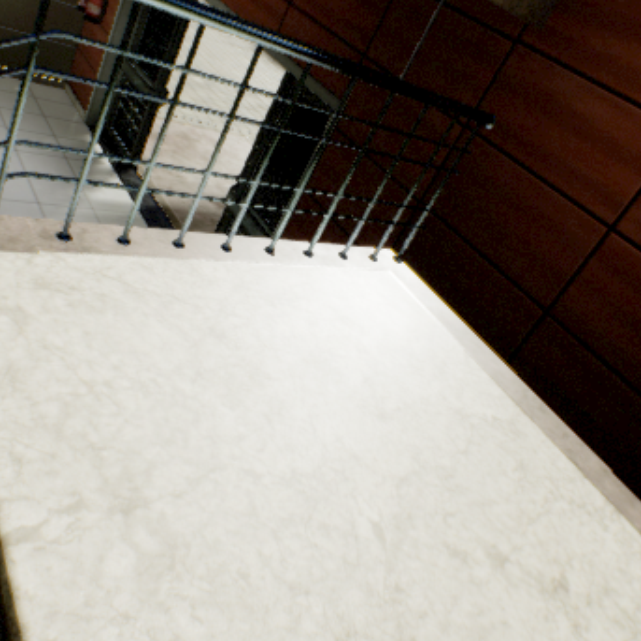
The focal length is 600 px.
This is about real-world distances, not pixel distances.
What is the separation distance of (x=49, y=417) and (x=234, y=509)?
549mm

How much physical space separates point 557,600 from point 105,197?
5533 millimetres

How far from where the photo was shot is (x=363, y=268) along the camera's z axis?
3.26m

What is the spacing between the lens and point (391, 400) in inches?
94.6

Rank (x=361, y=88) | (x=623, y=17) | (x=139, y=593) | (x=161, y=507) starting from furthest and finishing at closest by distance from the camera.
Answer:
(x=361, y=88)
(x=623, y=17)
(x=161, y=507)
(x=139, y=593)

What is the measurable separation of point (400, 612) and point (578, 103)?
2345mm

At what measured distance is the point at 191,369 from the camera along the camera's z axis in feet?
6.63

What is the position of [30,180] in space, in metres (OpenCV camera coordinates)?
(-2.82, -1.38, 5.72)

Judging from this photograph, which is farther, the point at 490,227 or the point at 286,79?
the point at 286,79

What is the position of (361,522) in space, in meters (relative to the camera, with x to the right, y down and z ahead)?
(0.12, 0.59, 1.85)

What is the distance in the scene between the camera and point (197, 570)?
149 cm

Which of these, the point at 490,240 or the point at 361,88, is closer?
the point at 490,240

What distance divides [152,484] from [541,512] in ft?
4.73

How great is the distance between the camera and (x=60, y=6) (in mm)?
7051

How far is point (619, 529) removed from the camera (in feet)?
7.96

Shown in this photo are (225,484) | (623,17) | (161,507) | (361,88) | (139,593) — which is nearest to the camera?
(139,593)

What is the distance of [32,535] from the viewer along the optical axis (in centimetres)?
138

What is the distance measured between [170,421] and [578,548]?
4.95ft

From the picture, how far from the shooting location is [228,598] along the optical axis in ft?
4.85

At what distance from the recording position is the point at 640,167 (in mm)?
2580

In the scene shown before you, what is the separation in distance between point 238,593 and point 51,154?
6016mm

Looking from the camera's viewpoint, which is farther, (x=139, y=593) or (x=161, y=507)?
(x=161, y=507)

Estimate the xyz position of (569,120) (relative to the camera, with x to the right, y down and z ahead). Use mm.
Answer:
(1205, -973, 2800)
